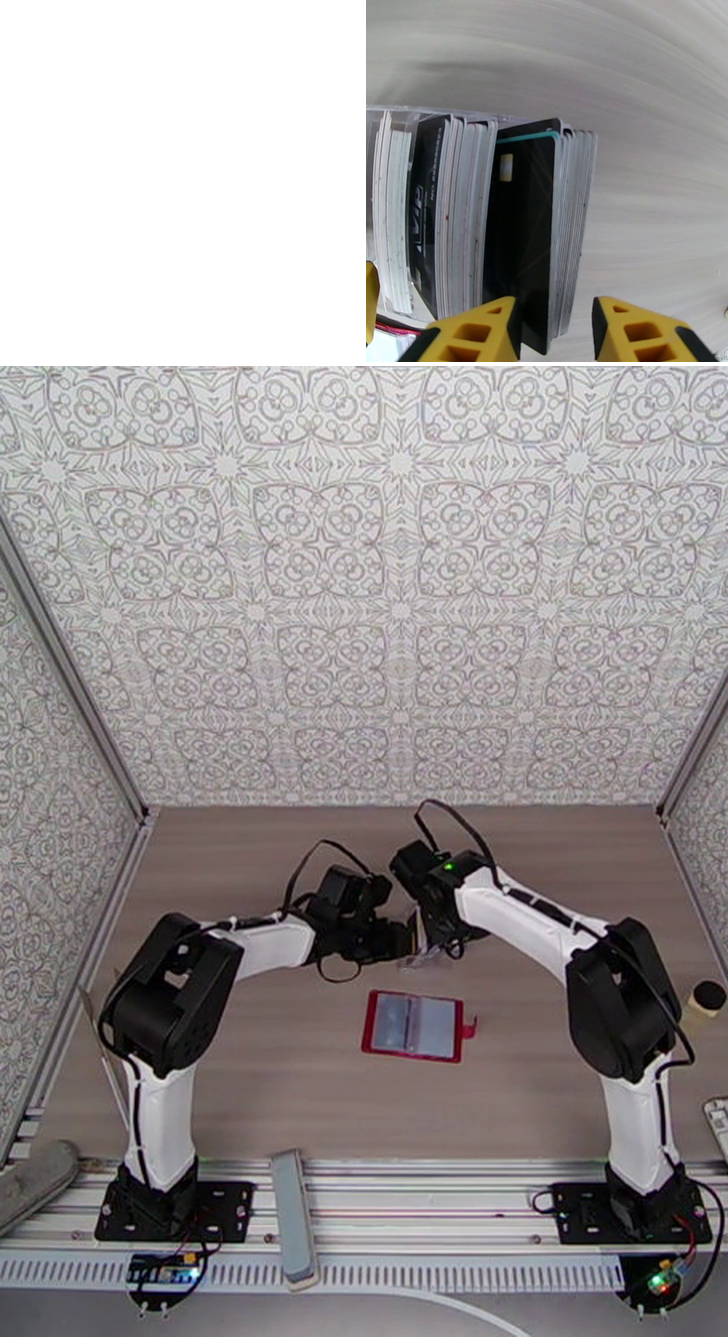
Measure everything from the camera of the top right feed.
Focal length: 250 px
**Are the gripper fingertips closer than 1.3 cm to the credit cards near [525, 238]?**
No

